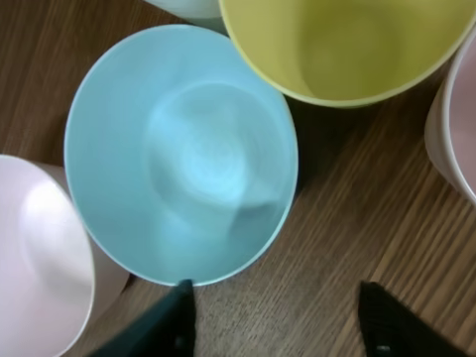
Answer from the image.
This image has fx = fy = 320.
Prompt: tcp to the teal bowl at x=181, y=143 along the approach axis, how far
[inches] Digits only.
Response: 4.5

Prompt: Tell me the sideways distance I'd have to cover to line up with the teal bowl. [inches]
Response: left 2.5

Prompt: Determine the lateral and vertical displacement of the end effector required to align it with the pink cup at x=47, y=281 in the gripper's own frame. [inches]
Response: left 6.8; down 3.6

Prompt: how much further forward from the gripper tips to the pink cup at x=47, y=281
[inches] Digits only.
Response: 4.1

